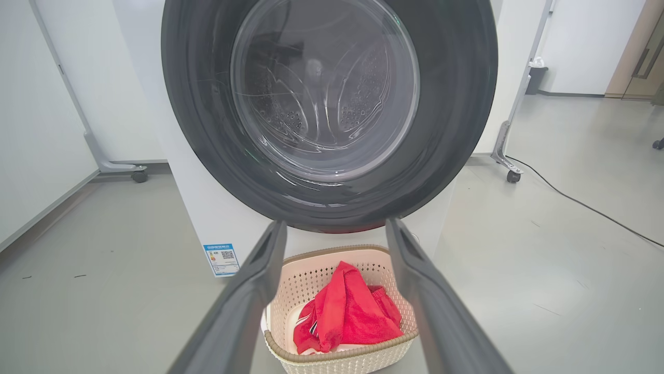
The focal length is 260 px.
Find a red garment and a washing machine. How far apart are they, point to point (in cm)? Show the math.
Red garment: pixel (351, 316), depth ≈ 46.0 cm
Washing machine: pixel (319, 97), depth ≈ 46.9 cm
Offset across the image ≈ 40.0 cm
Depth offset = 46.9 - 46.0 = 0.9 cm
Distance = √(offset across the image² + depth offset²) = √(40.0² + 0.9²) = 40.0 cm
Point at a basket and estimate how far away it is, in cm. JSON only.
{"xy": [307, 269], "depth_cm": 53.7}
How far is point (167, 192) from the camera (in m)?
0.996
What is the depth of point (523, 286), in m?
0.623
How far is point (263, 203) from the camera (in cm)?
47.6
